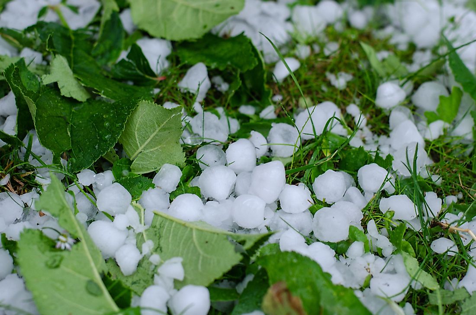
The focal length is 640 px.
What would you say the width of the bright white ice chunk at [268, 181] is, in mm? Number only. 14
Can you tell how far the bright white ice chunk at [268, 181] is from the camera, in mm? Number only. 261
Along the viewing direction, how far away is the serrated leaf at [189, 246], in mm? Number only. 242
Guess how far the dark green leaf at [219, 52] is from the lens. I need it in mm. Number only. 318
